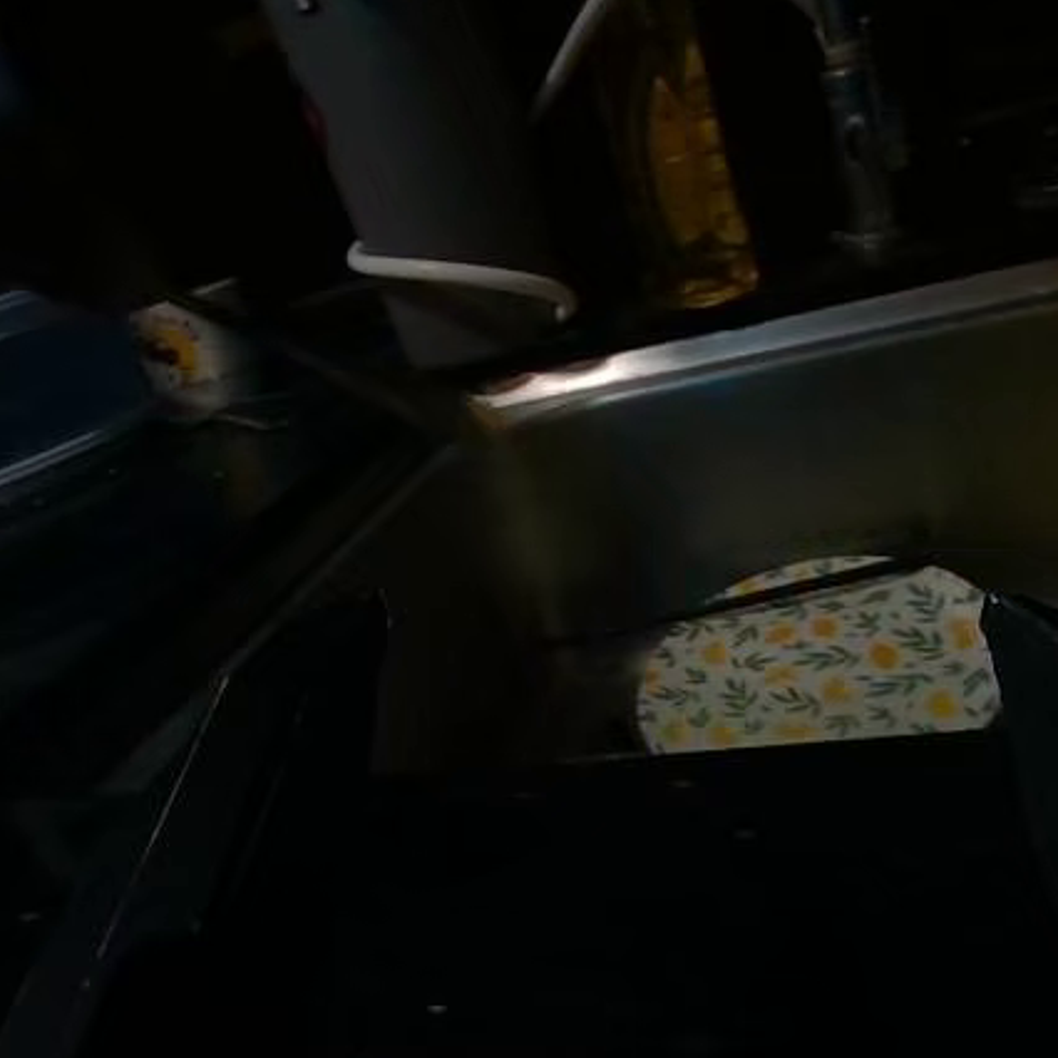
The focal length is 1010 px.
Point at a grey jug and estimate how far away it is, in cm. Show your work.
Location: (433, 117)
Endpoints: (328, 164), (521, 100)
Size in pixels = sqrt((521 - 328)^2 + (164 - 100)^2) = 203 px
Actual size: about 11.8 cm
Depth = focal length * actual size / size in pixels = 1010 * 11.8 / 203 = 58.7 cm
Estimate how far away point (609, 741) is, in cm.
55.6
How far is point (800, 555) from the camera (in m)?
0.59
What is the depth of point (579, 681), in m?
0.59
